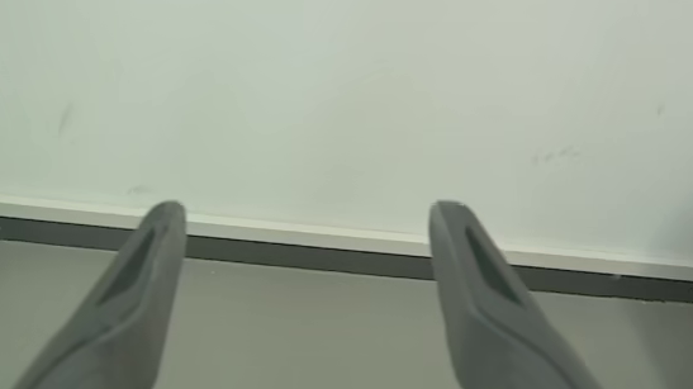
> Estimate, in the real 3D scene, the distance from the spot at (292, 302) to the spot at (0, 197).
38.5 cm
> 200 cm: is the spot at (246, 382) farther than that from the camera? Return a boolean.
false
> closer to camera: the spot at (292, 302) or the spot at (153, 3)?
the spot at (153, 3)
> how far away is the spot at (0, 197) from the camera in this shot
73.0 cm
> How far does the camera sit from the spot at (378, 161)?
72.2 cm
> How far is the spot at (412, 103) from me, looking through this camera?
68.5 cm
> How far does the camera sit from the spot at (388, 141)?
70.8 cm
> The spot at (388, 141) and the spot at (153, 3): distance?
29.4 cm
